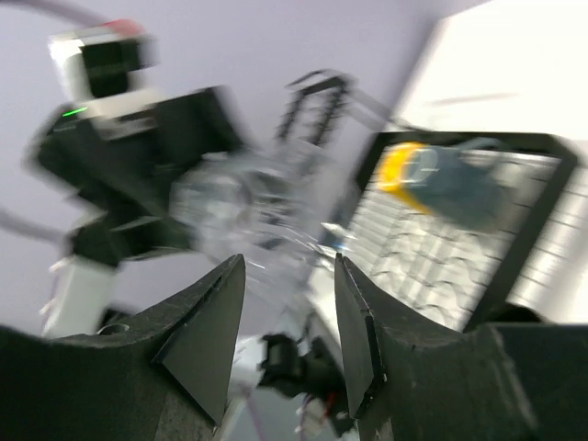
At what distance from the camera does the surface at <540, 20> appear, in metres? 0.545 m
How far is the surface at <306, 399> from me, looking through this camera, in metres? 0.647 m
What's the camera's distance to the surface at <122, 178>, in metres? 0.228 m
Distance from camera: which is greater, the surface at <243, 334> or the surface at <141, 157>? the surface at <243, 334>
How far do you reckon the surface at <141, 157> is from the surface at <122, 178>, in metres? 0.056 m
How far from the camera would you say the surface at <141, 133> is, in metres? 0.273 m
